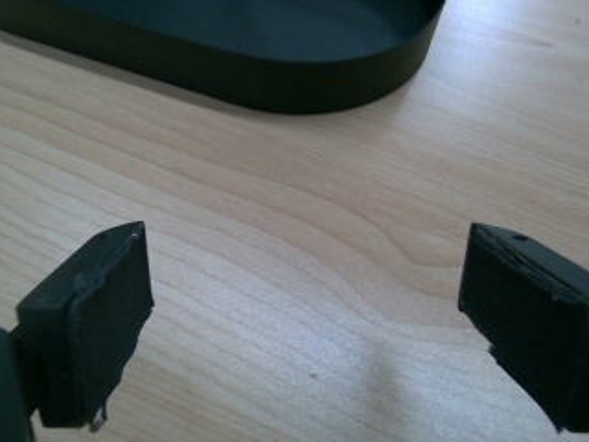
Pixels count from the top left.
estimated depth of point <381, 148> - 182 mm
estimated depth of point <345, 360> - 134 mm
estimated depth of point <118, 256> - 76 mm
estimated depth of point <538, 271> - 76 mm
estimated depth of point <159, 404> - 123 mm
